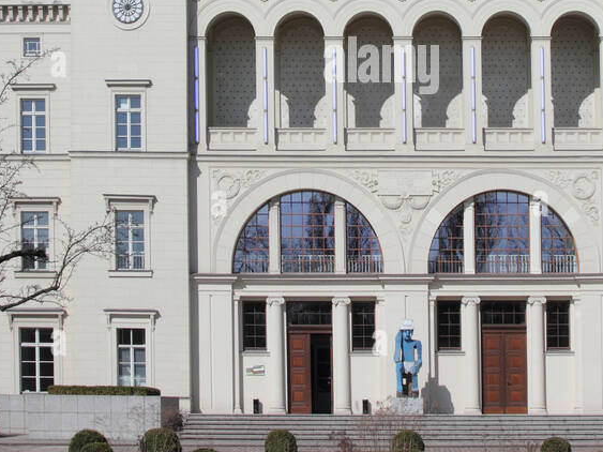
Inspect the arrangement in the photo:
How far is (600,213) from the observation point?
150 feet

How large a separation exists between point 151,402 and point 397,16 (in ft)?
53.2

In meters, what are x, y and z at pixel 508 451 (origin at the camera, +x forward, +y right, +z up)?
(37.75, 6.07, -6.59)

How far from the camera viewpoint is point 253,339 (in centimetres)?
4663

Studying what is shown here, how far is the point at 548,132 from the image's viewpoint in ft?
150

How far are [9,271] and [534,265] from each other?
19.0m

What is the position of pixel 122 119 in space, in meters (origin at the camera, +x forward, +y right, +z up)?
(46.21, -6.42, 3.85)

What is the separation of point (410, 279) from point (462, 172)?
168 inches

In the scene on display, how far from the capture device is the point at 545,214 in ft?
151

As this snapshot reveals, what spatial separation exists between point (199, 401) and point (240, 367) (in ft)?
5.96

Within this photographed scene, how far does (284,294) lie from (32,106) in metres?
11.6

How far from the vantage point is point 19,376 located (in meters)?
47.0

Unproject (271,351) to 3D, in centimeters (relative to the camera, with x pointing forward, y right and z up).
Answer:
(4609, -104, -445)

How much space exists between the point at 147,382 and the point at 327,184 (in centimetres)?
938

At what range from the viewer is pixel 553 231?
46.0 m

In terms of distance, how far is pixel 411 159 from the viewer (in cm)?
4596

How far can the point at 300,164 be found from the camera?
4626cm

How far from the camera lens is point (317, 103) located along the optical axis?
160ft
